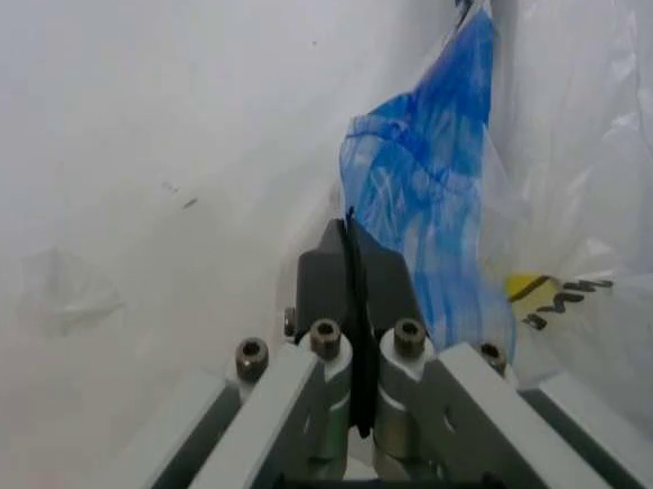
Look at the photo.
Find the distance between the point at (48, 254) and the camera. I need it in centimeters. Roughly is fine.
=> 30cm
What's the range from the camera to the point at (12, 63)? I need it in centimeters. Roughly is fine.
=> 24cm
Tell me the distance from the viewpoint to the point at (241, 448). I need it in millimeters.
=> 61mm
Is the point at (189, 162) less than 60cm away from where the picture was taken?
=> yes
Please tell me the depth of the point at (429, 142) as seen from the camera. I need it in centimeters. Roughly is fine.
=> 16cm
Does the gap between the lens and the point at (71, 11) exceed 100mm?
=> yes
